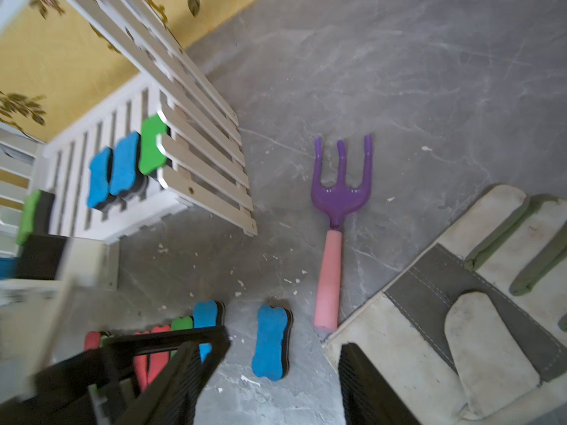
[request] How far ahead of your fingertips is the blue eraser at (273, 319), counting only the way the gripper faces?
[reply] about 15.0 cm
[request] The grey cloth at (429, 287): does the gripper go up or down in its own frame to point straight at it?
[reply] down
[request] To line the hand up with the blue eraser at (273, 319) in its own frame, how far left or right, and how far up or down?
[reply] 0.8 cm to the right, 14.8 cm down
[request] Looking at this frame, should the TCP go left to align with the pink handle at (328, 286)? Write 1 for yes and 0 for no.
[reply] 0
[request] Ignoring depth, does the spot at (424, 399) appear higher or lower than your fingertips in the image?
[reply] lower
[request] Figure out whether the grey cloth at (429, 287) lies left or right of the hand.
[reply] right
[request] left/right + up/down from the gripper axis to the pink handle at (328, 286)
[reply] 6.9 cm to the right, 10.6 cm down
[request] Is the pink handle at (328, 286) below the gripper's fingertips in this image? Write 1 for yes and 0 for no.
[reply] 0
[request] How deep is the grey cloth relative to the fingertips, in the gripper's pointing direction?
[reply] about 13.3 cm
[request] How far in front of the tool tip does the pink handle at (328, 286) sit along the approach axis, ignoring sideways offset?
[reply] about 15.5 cm
